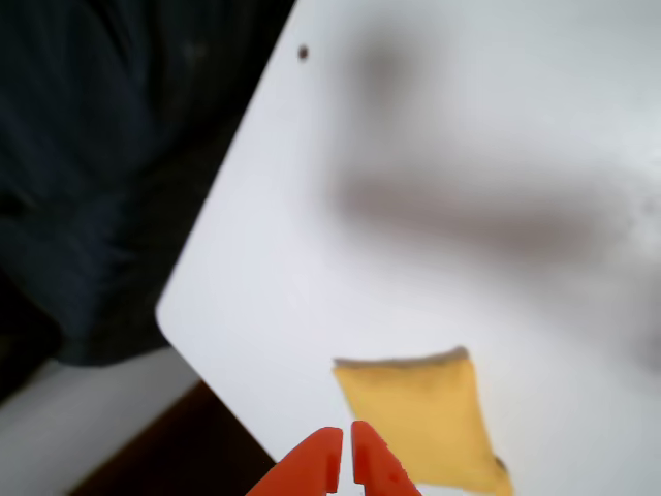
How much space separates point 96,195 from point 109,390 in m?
0.57

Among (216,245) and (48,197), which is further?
(48,197)

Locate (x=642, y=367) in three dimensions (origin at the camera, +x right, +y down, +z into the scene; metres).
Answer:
(0.189, 0.069, 0.213)

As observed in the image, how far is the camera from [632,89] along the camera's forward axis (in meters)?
0.18

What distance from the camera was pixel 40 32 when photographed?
309 millimetres

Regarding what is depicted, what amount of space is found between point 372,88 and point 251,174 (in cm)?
11.8

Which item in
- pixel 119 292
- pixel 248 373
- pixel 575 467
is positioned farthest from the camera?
pixel 119 292

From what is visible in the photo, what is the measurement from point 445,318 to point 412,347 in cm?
3.7

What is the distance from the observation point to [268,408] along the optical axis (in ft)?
1.24

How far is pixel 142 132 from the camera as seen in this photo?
1.249ft

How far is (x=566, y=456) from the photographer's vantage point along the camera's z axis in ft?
0.82

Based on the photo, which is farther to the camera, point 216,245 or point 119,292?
point 119,292

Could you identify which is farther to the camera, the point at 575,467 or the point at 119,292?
the point at 119,292

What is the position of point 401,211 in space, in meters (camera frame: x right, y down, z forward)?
(0.050, -0.029, 0.248)

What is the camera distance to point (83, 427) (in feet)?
2.62

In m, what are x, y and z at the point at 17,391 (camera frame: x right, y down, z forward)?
(-0.624, 0.276, 0.708)

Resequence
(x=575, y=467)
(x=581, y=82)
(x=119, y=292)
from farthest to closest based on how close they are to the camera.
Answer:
(x=119, y=292) > (x=575, y=467) > (x=581, y=82)

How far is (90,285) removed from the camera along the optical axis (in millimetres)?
626

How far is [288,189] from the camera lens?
0.28 meters

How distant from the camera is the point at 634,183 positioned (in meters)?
0.19

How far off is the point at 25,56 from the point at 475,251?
16.76 inches

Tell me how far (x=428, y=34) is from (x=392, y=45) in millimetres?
21

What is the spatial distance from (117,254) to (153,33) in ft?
1.25
